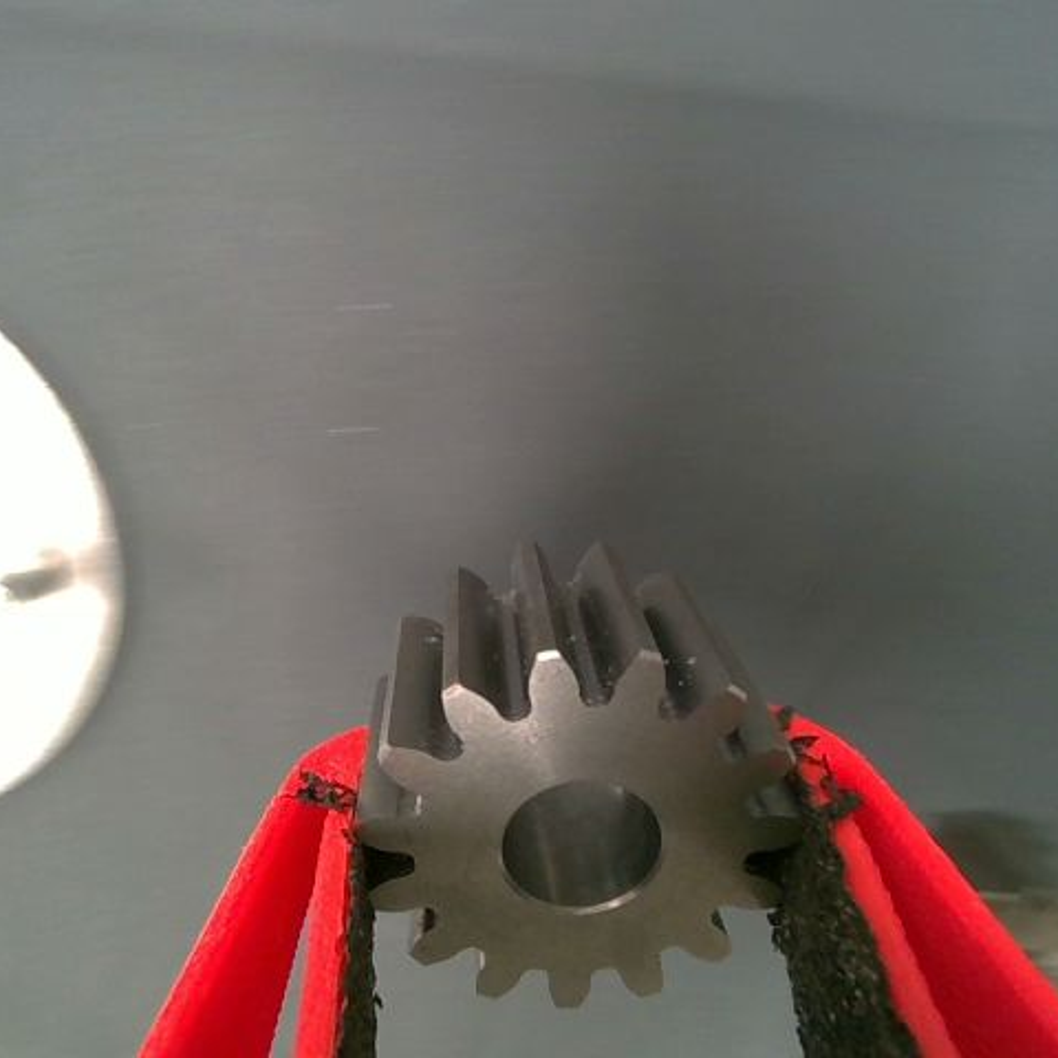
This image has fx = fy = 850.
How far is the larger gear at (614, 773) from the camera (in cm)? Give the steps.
Actual size: about 3.9 cm
Endpoints: (365, 781), (788, 768)
Size in pixels = sqrt((788 - 365)^2 + (781 - 768)^2) = 423 px
Depth = focal length * actual size / size in pixels = 850 * 3.9 / 423 = 7.8 cm
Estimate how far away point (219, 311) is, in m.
0.17
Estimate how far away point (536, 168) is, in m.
0.17
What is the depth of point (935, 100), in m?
0.16
